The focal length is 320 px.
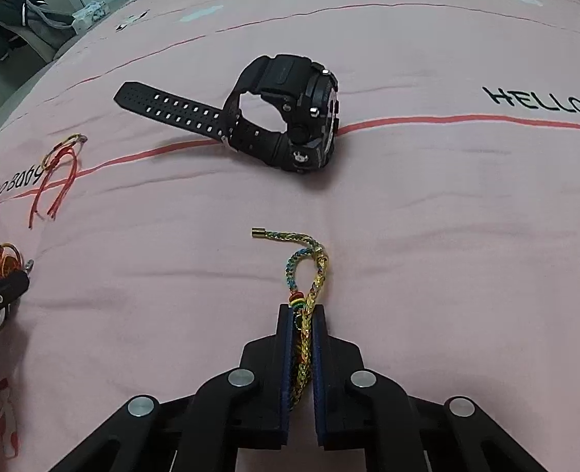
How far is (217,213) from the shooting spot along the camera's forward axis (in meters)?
0.16

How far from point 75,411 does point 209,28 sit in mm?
436

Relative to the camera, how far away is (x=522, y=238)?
0.12m

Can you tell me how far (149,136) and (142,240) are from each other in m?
0.10

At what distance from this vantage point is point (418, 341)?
0.341 ft

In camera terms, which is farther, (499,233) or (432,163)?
(432,163)

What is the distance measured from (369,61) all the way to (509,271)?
19.2cm

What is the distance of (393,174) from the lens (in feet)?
0.49

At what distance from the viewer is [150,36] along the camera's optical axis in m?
0.41

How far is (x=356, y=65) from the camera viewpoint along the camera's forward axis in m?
0.22

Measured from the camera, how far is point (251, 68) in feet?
0.45

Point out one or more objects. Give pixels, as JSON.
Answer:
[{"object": "braided multicolour bracelet", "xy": [314, 264]}, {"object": "black watch", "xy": [282, 120]}]

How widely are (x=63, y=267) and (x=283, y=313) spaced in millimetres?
151

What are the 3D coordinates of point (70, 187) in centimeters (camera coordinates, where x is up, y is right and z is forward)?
(4.1, -18.0, 21.1)

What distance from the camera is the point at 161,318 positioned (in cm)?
13.1

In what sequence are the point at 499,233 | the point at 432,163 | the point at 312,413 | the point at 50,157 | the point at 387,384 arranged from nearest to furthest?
the point at 387,384, the point at 312,413, the point at 499,233, the point at 432,163, the point at 50,157

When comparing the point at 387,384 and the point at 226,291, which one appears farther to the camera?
the point at 226,291

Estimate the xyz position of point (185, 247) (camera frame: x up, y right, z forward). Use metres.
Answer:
(-0.006, -0.052, 0.151)
